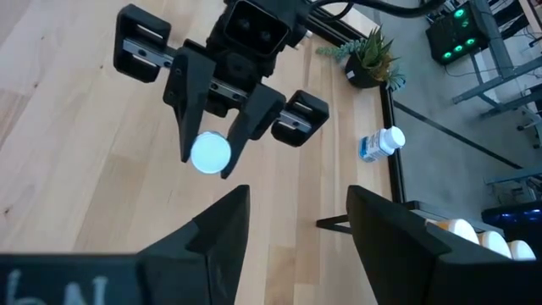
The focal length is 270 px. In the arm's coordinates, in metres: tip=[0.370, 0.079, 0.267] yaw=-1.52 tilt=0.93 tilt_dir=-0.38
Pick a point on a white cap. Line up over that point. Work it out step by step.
White cap: at (212, 149)
Going straight down, the gripper lands at: (168, 257)
Error right in the image ≈ -0.018 m (measured parallel to the ground, though from here the point appears right of the landing spot)
Error up in the image ≈ 0.049 m
Image right, in the arm's axes = (cos(yaw), sin(yaw)) = (cos(-1.52), sin(-1.52)) = (0.051, -0.999)
Image up, in the arm's axes = (-sin(yaw), cos(yaw)) = (0.999, 0.051)
Move = error right × image right + error up × image up = -0.018 × (0.051, -0.999) + 0.049 × (0.999, 0.051) = (0.048, 0.020) m
Target = tip + move = (0.370, 0.079) + (0.048, 0.020) = (0.418, 0.099) m
Length of the move = √(0.048² + 0.020²) = 0.052 m
Lined up before the move (within 0.02 m)? 0.052 ≥ 0.02, so no
